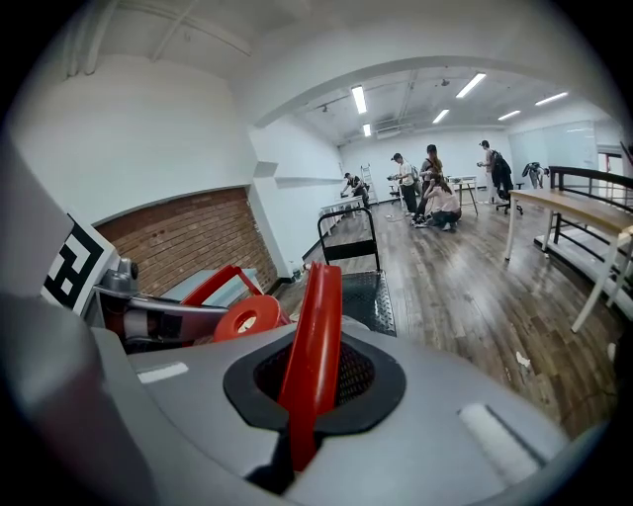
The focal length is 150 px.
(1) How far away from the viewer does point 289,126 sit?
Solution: 2.54 m
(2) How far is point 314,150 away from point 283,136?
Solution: 1.38 m
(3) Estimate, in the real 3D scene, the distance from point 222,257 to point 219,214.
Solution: 0.43 m
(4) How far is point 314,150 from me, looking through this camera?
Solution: 3.50 m
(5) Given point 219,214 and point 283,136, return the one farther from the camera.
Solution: Point 283,136
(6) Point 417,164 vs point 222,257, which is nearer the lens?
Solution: Point 222,257
